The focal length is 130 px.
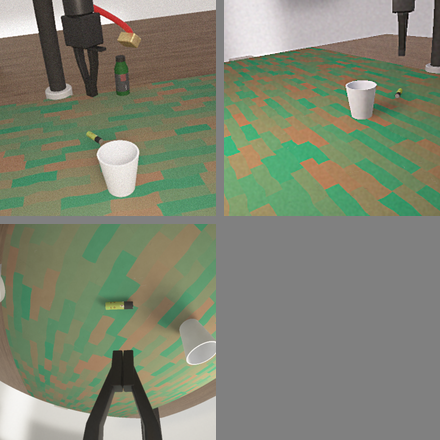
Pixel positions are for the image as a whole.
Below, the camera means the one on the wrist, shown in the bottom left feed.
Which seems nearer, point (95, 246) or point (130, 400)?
point (95, 246)

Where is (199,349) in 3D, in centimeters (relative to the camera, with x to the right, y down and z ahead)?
(20.4, 4.1, 22.8)

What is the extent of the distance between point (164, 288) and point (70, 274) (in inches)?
6.70

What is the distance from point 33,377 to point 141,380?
0.51m

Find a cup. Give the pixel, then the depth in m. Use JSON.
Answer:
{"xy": [195, 339], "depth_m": 0.189}

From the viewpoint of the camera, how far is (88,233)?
152 millimetres

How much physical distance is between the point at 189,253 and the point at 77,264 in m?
0.19

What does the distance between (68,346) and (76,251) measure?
0.772 feet

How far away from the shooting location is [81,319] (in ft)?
0.87

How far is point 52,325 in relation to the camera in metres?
0.29

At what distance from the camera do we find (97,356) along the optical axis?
35.0 centimetres

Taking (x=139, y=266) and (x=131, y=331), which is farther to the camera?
(x=131, y=331)

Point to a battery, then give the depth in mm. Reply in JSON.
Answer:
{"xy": [118, 305], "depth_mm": 220}

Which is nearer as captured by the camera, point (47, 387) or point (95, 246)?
point (95, 246)

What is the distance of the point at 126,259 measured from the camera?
176 mm

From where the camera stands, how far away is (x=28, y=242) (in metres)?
0.16

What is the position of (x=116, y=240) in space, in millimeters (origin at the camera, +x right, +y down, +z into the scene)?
(6, -139, 156)

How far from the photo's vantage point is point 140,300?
223mm

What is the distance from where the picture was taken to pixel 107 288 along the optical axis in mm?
214
